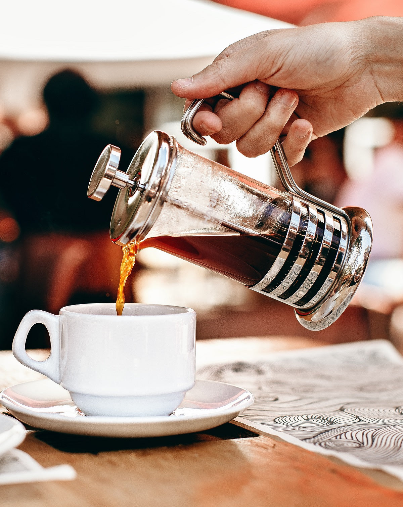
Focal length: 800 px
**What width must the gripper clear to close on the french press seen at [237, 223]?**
about 0.090 meters

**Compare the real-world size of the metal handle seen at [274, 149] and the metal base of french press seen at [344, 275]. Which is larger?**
the metal handle

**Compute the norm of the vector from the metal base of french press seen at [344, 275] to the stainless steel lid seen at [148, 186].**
about 0.147 meters

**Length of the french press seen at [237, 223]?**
about 0.183 meters

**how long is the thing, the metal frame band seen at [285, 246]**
about 0.063 meters

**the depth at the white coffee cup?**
about 0.460 meters

